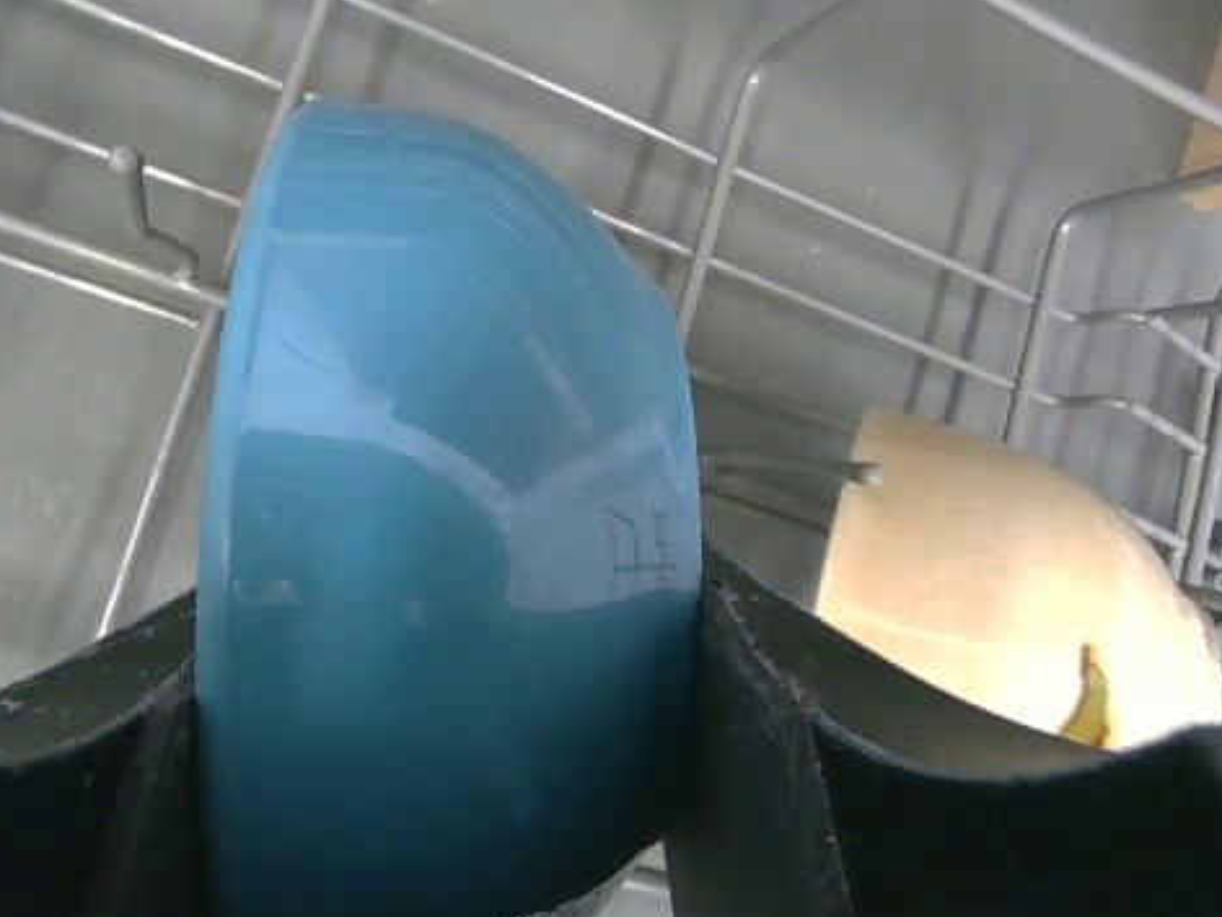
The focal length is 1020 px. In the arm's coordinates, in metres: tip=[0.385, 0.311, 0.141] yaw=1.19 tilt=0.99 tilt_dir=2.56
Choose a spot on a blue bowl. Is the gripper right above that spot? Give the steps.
Blue bowl: pixel (449, 529)
Where the gripper would land: (353, 496)
Offset right in the image ≈ -0.020 m (measured parallel to the ground, though from here the point appears right of the landing spot)
Offset up in the image ≈ 0.003 m
Image right, in the arm's axes = (cos(yaw), sin(yaw)) = (cos(1.19), sin(1.19)) = (0.372, 0.928)
Image up, in the arm's axes = (-sin(yaw), cos(yaw)) = (-0.928, 0.372)
Move = offset right × image right + offset up × image up = -0.020 × (0.372, 0.928) + 0.003 × (-0.928, 0.372) = (-0.010, -0.017) m
Goal = tip + move = (0.385, 0.311) + (-0.010, -0.017) = (0.375, 0.294) m
Distance to move = √((-0.010)² + (-0.017)²) = 0.01972 m
Lined up (within 0.02 m)? 0.01972 < 0.02, so yes
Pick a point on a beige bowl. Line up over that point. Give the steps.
Beige bowl: pixel (979, 568)
Where the gripper would land: (353, 496)
Offset right in the image ≈ 0.085 m
Offset up in the image ≈ -0.009 m
Image right, in the arm's axes = (cos(yaw), sin(yaw)) = (cos(1.19), sin(1.19)) = (0.372, 0.928)
Image up, in the arm's axes = (-sin(yaw), cos(yaw)) = (-0.928, 0.372)
Move = offset right × image right + offset up × image up = 0.085 × (0.372, 0.928) + (-0.009) × (-0.928, 0.372) = (0.040, 0.076) m
Goal = tip + move = (0.385, 0.311) + (0.040, 0.076) = (0.425, 0.387) m
Distance to move = √(0.040² + 0.076²) = 0.086 m
Lined up to begin with (within 0.02 m)? 0.086 ≥ 0.02, so no
